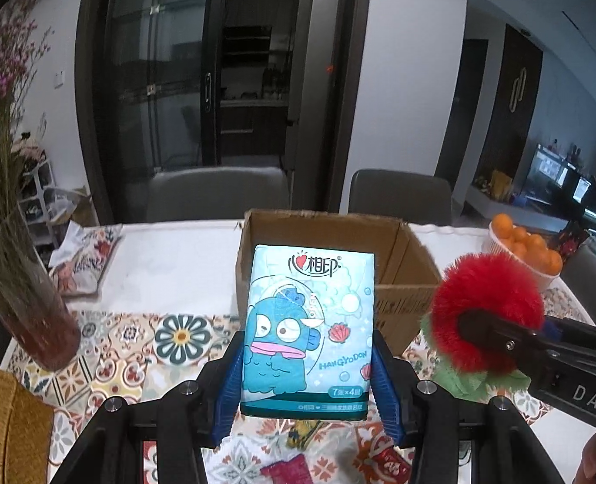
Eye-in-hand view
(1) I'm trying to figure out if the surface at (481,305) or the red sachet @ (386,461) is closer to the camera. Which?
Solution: the surface at (481,305)
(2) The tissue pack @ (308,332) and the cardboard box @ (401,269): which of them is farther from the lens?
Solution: the cardboard box
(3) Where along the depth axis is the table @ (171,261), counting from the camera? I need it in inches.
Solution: 19.8 in
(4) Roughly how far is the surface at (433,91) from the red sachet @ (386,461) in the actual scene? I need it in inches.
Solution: 64.0 in
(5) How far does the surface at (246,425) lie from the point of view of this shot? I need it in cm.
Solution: 26.0 cm
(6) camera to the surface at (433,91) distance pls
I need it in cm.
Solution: 120.2 cm
